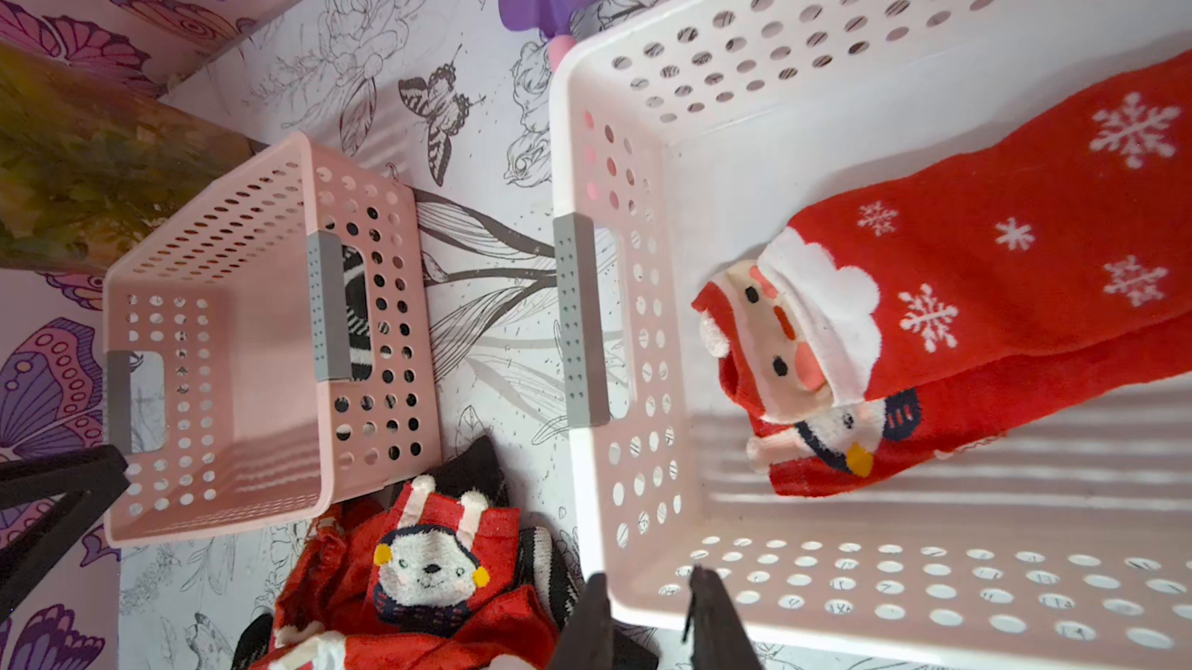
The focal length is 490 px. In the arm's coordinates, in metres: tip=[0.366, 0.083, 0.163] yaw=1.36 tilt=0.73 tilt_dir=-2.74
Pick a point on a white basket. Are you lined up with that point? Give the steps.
White basket: at (1139, 562)
Spot straight below the gripper: (791, 481)
Offset right in the image ≈ 0.111 m
Offset up in the image ≈ -0.014 m
Image right, in the arm's axes = (cos(yaw), sin(yaw)) = (cos(1.36), sin(1.36)) = (0.209, 0.978)
Image up, in the arm's axes = (-sin(yaw), cos(yaw)) = (-0.978, 0.209)
Move = offset right * image right + offset up * image up = 0.111 * (0.209, 0.978) + (-0.014) * (-0.978, 0.209) = (0.037, 0.106) m
Goal = tip + move = (0.366, 0.083) + (0.037, 0.106) = (0.403, 0.189) m
Length of the move = sqrt(0.037^2 + 0.106^2) = 0.112 m
Lined up (within 0.02 m)? 0.112 >= 0.02, so no
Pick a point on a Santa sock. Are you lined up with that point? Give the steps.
Santa sock: at (1183, 180)
Spot straight below the gripper: (791, 481)
Offset right in the image ≈ 0.125 m
Offset up in the image ≈ 0.098 m
Image right, in the arm's axes = (cos(yaw), sin(yaw)) = (cos(1.36), sin(1.36)) = (0.209, 0.978)
Image up, in the arm's axes = (-sin(yaw), cos(yaw)) = (-0.978, 0.209)
Move = offset right * image right + offset up * image up = 0.125 * (0.209, 0.978) + 0.098 * (-0.978, 0.209) = (-0.070, 0.143) m
Goal = tip + move = (0.366, 0.083) + (-0.070, 0.143) = (0.296, 0.226) m
Length of the move = sqrt((-0.070)^2 + 0.143^2) = 0.159 m
Lined up (within 0.02 m)? 0.159 >= 0.02, so no
